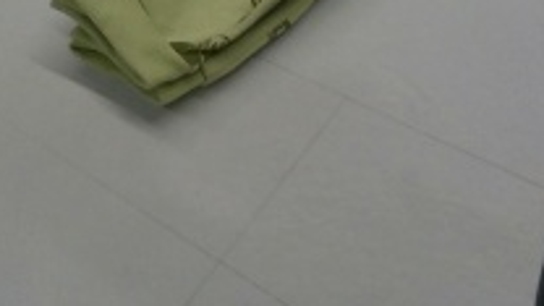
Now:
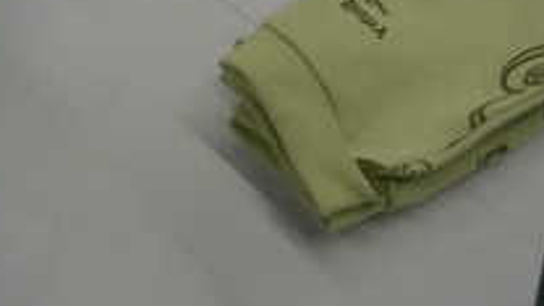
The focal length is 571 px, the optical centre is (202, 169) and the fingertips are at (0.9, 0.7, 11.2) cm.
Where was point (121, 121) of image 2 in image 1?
out of view
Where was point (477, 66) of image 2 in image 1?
out of view
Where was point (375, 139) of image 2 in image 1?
[183, 28]
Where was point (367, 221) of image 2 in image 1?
[190, 95]
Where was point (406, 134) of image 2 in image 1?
[207, 21]
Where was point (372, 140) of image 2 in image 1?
[181, 29]
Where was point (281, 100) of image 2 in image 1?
[101, 8]
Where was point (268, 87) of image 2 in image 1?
out of view
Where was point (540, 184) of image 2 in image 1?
[318, 45]
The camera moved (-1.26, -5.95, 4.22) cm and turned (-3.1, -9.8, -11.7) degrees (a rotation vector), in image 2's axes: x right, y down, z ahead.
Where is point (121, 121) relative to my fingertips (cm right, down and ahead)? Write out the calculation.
Same point in image 1: out of view, so can't triangulate
Depth by eye ≈ 24.8 cm
Right of the camera = (x - centre x) * depth / focal length = (121 - 202) * 24.8 / 571 = -3.5 cm
Down from the camera = (y - centre y) * depth / focal length = (121 - 169) * 24.8 / 571 = -2.1 cm
From the fingertips = (right, down, depth) - fingertips = (-3.5, -2.1, 24.8) - (0.9, 0.7, 11.2) = (-4.4, -2.8, 13.6) cm
Between the fingers? no
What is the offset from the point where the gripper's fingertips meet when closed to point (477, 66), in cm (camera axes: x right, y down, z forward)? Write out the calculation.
Same point in image 1: out of view, so can't triangulate
Depth by eye ≈ 20.7 cm
Right of the camera = (x - centre x) * depth / focal length = (477 - 202) * 20.7 / 571 = 10.0 cm
Down from the camera = (y - centre y) * depth / focal length = (66 - 169) * 20.7 / 571 = -3.7 cm
From the fingertips = (right, down, depth) - fingertips = (10.0, -3.7, 20.7) - (0.9, 0.7, 11.2) = (9.1, -4.4, 9.5) cm
Between the fingers? no
